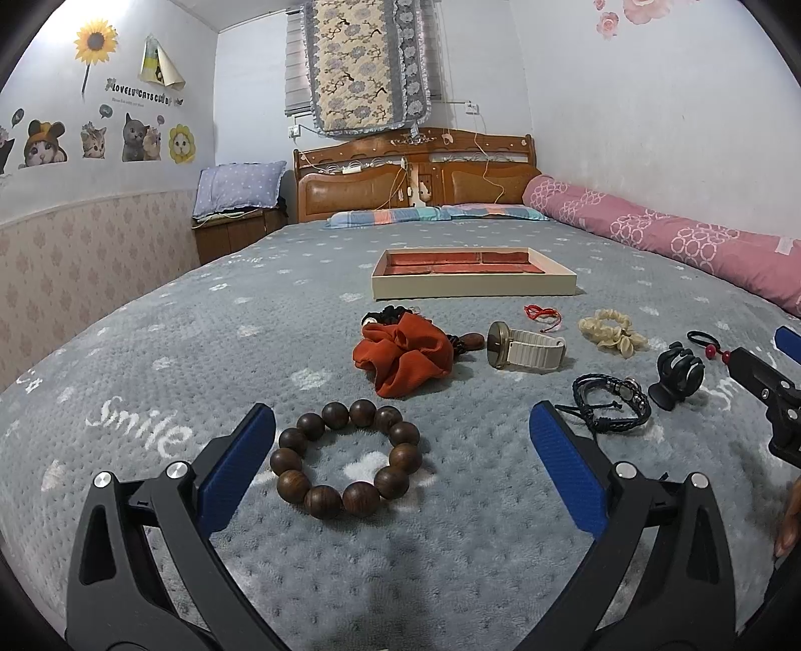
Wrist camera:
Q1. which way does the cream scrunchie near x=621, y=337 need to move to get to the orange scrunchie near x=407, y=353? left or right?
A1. left

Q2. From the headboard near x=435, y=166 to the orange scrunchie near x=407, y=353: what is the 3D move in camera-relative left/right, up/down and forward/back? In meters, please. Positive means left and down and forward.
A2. +0.239, +1.104, -1.731

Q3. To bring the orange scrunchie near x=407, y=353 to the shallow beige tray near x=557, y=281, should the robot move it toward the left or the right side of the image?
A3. right

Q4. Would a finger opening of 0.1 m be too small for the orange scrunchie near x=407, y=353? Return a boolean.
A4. false

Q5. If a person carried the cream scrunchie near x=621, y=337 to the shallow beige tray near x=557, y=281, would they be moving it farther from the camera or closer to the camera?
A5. farther

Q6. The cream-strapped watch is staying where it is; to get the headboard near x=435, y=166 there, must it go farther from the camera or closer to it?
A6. closer

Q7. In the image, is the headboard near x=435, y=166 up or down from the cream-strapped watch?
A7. up

